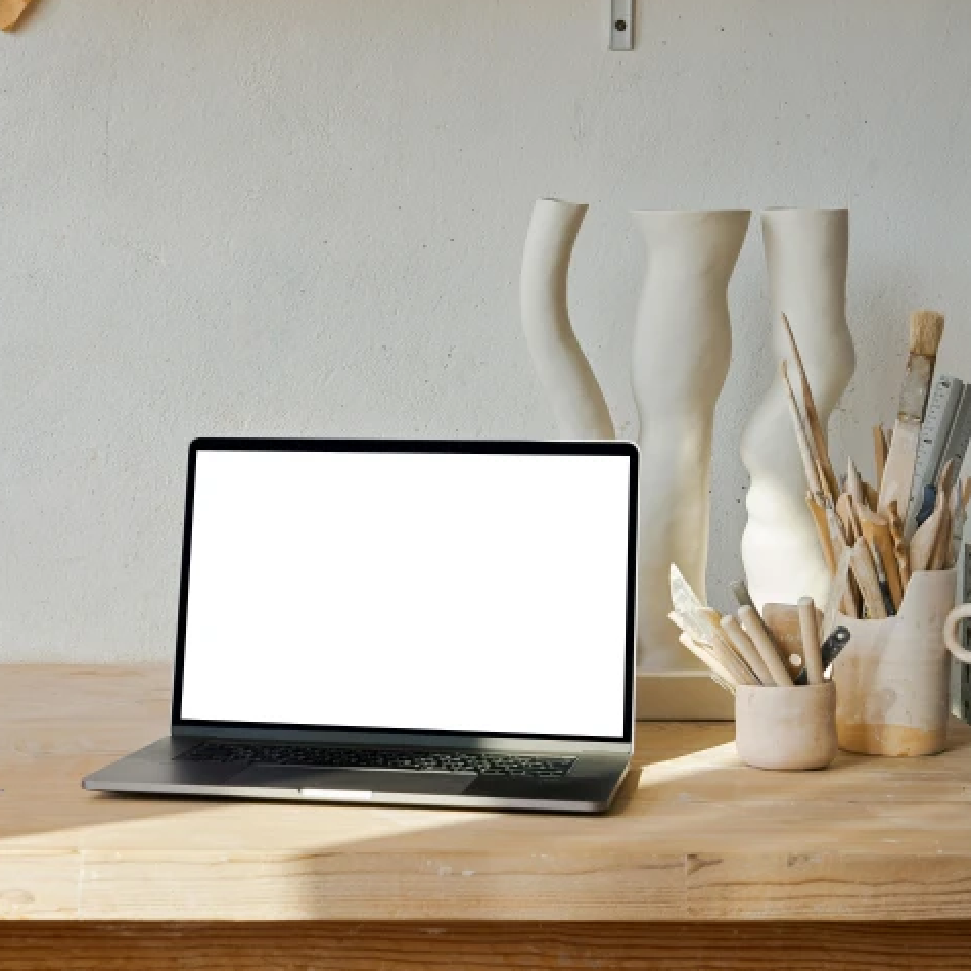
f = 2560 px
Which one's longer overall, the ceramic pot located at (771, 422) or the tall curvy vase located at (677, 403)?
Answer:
Looks like the tall curvy vase.
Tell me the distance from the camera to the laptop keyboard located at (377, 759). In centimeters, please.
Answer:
About 187 centimeters.
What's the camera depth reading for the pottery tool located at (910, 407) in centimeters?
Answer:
Its depth is about 196 centimeters.
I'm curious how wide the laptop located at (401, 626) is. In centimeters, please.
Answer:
About 35 centimeters.
